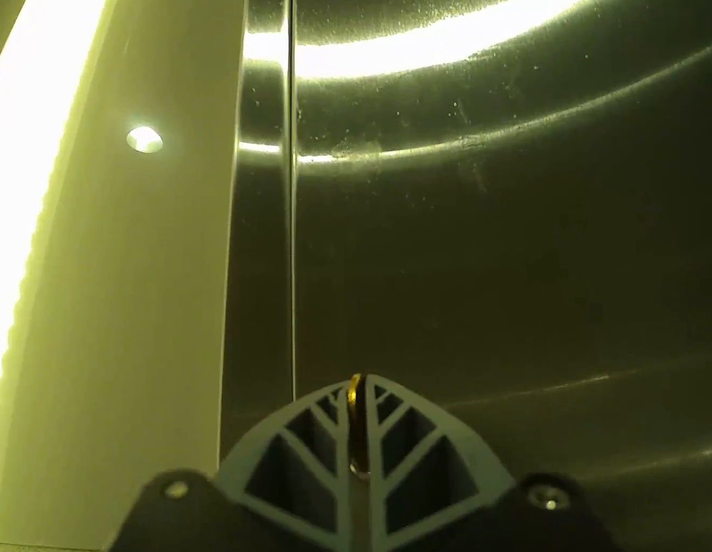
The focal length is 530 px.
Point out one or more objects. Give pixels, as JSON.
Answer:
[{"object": "brass key", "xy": [357, 422]}]

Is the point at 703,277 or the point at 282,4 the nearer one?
the point at 703,277

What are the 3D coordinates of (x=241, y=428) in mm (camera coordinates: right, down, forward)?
(-34, 45, 155)

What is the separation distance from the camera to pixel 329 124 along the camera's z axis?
0.622 feet

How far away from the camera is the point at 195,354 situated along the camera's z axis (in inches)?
6.98

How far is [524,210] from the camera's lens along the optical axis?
13.7cm

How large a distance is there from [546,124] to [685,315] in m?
0.064

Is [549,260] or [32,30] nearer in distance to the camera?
[549,260]

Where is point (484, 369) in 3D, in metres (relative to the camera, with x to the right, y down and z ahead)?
(0.031, 0.023, 0.125)

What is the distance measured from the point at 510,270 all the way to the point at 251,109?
13.2 cm

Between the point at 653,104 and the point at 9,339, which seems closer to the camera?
the point at 653,104

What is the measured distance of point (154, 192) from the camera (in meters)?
0.220

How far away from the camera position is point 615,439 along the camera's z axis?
0.108 m

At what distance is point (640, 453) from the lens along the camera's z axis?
10.5 centimetres

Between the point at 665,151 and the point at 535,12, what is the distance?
0.071m

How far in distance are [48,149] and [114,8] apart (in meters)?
0.115

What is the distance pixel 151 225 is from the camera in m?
0.213

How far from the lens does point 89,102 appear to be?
276mm
